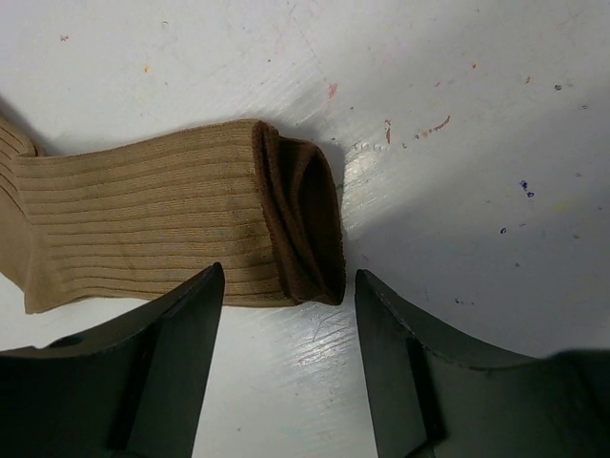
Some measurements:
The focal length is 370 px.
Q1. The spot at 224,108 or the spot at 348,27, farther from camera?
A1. spot at 224,108

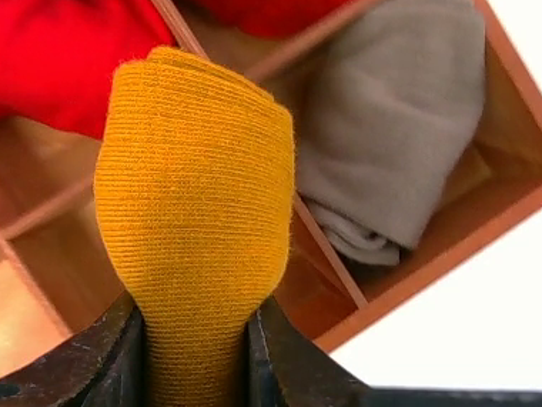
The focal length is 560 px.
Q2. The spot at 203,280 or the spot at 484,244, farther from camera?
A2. spot at 484,244

